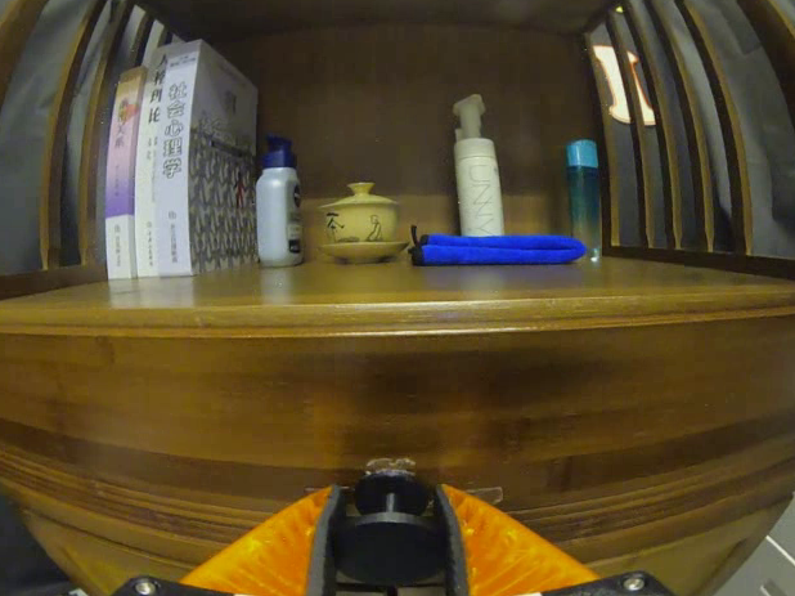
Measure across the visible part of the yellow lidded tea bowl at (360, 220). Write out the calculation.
Real size ≈ 6.7 cm
Edge pixels: (324, 224), (398, 221)
Apparent size = √((398 − 324)² + (224 − 221)²) = 74 px
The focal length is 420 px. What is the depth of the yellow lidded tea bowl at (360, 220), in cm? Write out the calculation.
Distance = focal length × real size ÷ apparent size = 420 × 6.7 ÷ 74 = 38.0 cm
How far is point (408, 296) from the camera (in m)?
0.155
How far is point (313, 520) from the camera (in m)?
0.118
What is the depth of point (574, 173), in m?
0.375
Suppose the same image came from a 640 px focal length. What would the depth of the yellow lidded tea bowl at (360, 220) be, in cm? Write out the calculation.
Distance = focal length × real size ÷ apparent size = 640 × 6.7 ÷ 74 = 57.9 cm
